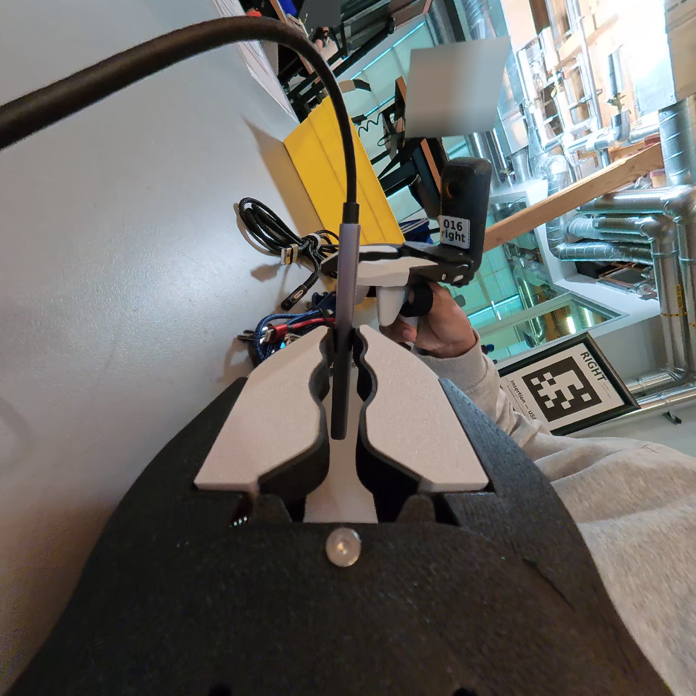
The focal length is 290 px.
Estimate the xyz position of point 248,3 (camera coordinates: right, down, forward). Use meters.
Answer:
(-0.774, -2.670, 2.263)

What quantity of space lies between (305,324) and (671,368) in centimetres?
380.4

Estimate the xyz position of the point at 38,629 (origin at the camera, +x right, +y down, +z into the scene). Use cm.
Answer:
(-6.6, 6.0, 6.2)

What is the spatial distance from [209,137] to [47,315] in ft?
0.695

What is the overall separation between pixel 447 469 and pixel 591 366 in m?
1.066

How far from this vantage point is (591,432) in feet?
9.081

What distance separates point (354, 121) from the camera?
321.8 centimetres

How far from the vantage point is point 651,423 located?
2.631 metres

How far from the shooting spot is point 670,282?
2284 mm

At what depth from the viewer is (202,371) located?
130 millimetres

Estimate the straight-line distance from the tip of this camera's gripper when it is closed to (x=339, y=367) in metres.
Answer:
0.022

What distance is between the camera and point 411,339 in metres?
0.306

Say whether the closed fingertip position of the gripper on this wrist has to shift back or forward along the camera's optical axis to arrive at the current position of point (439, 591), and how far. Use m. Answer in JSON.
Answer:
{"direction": "back", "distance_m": 0.099}

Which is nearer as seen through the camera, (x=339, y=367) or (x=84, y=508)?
(x=84, y=508)

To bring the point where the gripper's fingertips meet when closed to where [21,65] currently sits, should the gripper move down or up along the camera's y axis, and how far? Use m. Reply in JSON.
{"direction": "up", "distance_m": 0.098}

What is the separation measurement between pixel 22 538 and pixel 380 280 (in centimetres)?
22.2

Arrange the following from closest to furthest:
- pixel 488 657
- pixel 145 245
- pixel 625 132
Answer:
pixel 488 657 → pixel 145 245 → pixel 625 132

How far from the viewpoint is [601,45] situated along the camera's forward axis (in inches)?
110.69

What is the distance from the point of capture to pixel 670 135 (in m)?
1.981

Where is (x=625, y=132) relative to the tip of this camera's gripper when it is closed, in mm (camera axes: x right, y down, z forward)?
(2165, -1671, 2131)

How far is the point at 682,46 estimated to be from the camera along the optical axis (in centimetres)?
173.1

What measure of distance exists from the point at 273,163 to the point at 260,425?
1.247ft

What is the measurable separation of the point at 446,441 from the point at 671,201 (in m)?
3.046

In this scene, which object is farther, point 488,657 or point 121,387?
point 121,387

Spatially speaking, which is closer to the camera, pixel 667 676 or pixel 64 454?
pixel 64 454

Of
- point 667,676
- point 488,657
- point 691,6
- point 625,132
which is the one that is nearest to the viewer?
point 488,657

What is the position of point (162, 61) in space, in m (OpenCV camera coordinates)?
(-0.036, -0.056, 0.057)
